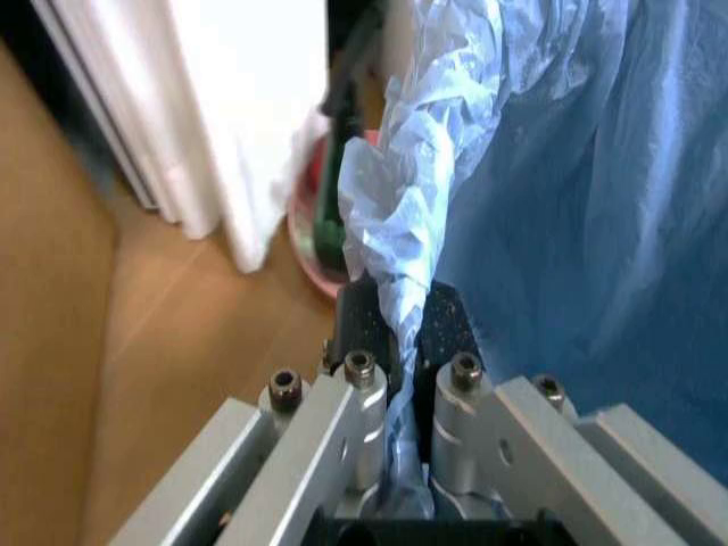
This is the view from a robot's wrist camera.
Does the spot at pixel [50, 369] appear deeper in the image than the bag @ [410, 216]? yes
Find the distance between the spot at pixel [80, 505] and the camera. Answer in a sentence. The spot at pixel [80, 505] is at a depth of 34.1 cm.
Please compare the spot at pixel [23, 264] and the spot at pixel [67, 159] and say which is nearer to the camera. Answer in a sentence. In the depth comparison of the spot at pixel [23, 264] and the spot at pixel [67, 159], the closer one is the spot at pixel [23, 264].
